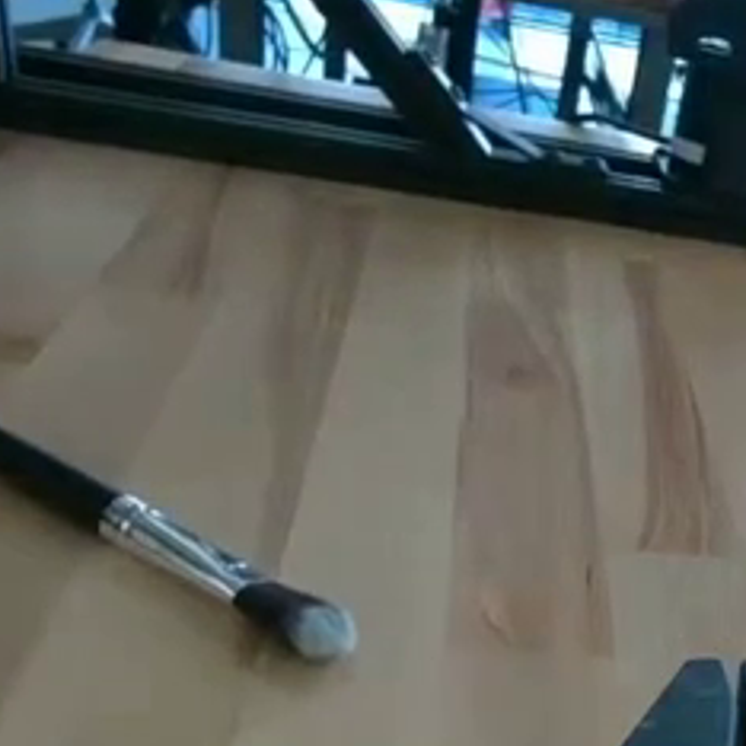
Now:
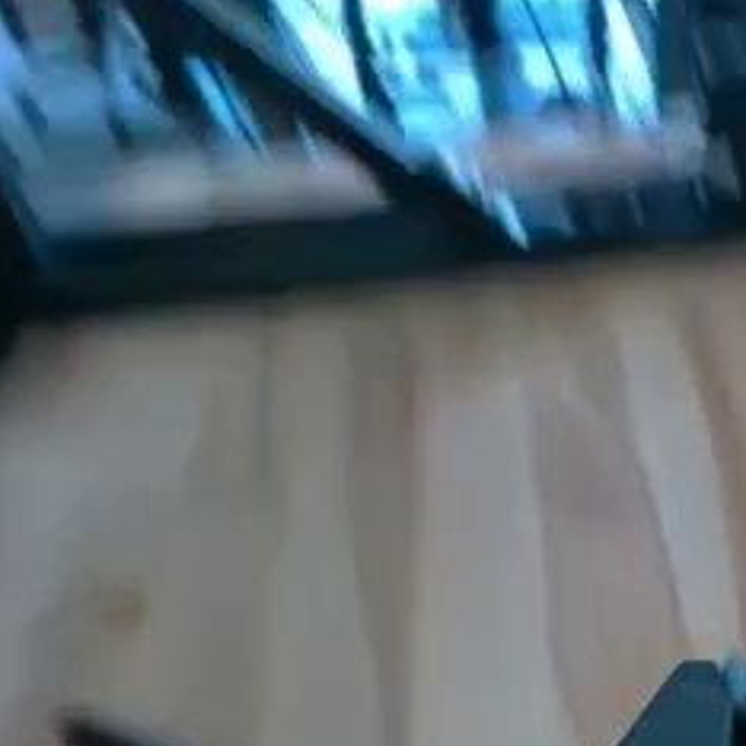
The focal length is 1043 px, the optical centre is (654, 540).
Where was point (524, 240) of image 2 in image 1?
[492, 173]
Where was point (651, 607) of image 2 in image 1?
[563, 462]
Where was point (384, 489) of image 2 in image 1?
[311, 320]
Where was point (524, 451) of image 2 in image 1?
[459, 325]
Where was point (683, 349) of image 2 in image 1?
[627, 291]
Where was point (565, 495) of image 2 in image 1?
[493, 365]
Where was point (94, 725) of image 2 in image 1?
out of view
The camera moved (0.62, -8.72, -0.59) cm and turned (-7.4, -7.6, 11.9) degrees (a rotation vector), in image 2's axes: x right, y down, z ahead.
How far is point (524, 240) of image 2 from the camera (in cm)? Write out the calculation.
Same point in image 1: (492, 173)
Lens distortion: small
Corrected for the turn = (492, 173) rotated by (7.4, 7.6, -11.9) degrees = (537, 52)
Shift in y = 52 - 240 = -188 px
Pixels from centre = 52 - 540 = -488 px
Depth = (focal length · move down - pixels from centre · move ahead) / shift = (1043 · (-8.72) - (-488) · (-0.59)) / (-188) = (-9094.96 - 287.92) / (-188) = -9382.88 / (-188) = 49.9 cm
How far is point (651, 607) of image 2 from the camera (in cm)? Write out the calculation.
Same point in image 1: (563, 462)
Lens distortion: small
Corrected for the turn = (563, 462) rotated by (7.4, 7.6, -11.9) degrees = (672, 332)
Shift in y = 332 - 607 = -275 px
Pixels from centre = 332 - 540 = -208 px
Depth = (focal length · move down - pixels from centre · move ahead) / shift = (1043 · (-8.72) - (-208) · (-0.59)) / (-275) = (-9094.96 - 122.72) / (-275) = -9217.68 / (-275) = 33.5 cm
